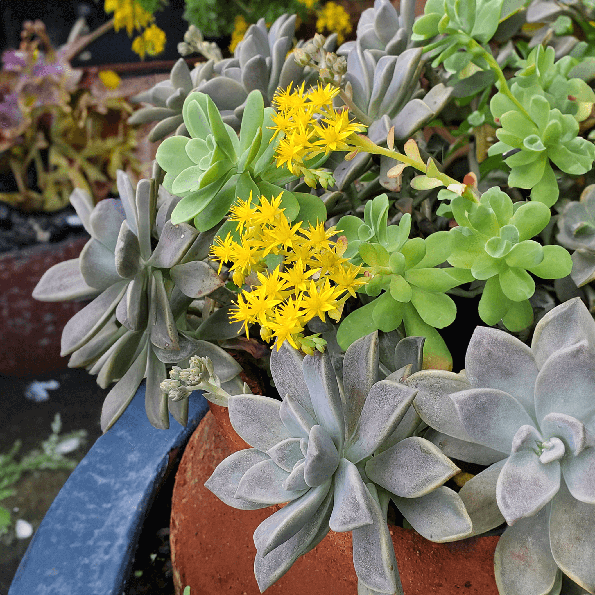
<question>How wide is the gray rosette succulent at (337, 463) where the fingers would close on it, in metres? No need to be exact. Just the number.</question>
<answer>0.11</answer>
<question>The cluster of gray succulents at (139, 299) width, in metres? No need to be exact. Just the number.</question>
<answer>0.09</answer>
